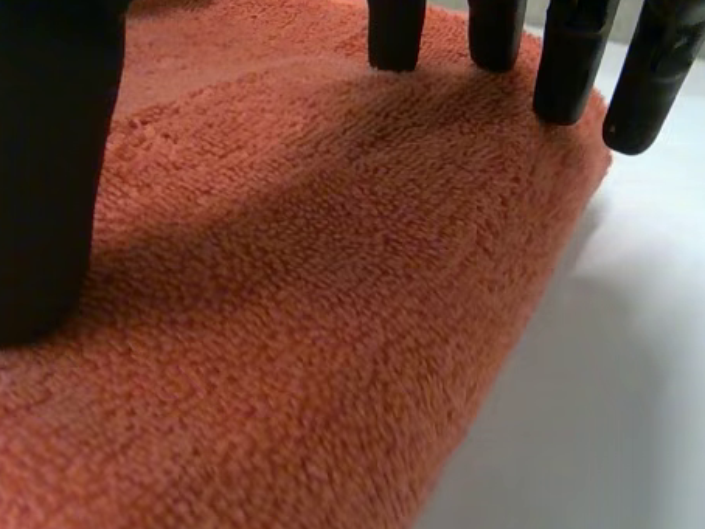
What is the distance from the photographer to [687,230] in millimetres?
250

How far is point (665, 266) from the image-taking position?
9.02 inches

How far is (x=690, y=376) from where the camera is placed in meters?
0.185

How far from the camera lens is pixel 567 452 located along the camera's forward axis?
0.538 ft

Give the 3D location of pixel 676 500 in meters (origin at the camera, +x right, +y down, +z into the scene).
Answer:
(0.084, 0.061, 0.153)

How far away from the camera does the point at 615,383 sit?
18.3cm

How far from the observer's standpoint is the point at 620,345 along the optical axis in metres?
0.196

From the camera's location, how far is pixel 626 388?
18.2 centimetres

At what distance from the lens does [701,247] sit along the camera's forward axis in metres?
0.239

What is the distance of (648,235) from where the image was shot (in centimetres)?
24.7
